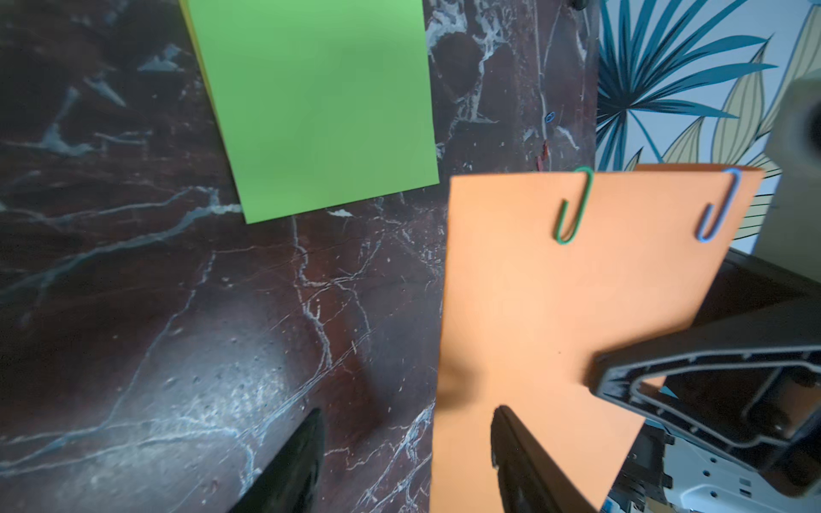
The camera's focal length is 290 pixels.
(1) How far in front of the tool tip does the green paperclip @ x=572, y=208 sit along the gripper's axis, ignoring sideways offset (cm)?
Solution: Approximately 1.9cm.
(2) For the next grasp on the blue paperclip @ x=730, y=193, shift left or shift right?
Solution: Right, judging by the image.
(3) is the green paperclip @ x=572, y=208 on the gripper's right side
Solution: yes
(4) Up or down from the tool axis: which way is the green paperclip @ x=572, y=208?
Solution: It's up.
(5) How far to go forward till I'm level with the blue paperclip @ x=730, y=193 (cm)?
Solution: 2.4cm from the fingertips.
